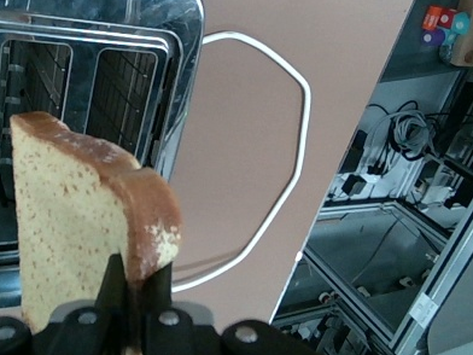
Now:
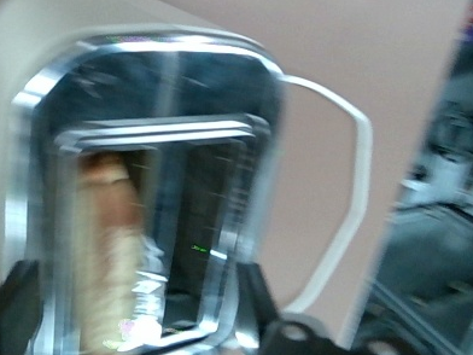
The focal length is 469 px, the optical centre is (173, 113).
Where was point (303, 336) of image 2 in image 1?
on the gripper
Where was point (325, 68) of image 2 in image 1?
[271, 30]
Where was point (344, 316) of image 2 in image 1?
[276, 280]
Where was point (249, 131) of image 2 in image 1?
[165, 46]
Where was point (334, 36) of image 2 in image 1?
[282, 0]
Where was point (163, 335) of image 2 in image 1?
hidden
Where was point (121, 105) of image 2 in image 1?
out of view
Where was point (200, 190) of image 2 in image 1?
[118, 101]
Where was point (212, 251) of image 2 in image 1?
hidden
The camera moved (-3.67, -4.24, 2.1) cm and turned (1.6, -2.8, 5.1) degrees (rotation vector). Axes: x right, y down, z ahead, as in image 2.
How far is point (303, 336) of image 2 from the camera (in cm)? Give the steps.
In image 1: it moves with the camera, so can't triangulate
Estimated depth ≈ 10.9 cm
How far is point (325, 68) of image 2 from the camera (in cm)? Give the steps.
In image 1: (271, 30)
Lens distortion: small
Corrected for the turn = (271, 30) rotated by (-1.6, 2.8, -5.1) degrees = (287, 33)
Disparity in x = 287 - 325 = -38 px
Pixels from centre = 287 - 173 = 114 px
Depth = (focal length · move right - pixels from centre · move ahead) / disparity = (469 · (-3.67) - 114 · 2.1) / (-38) = (-1721.23 - 239.4) / (-38) = -1960.63 / (-38) = 51.6 cm
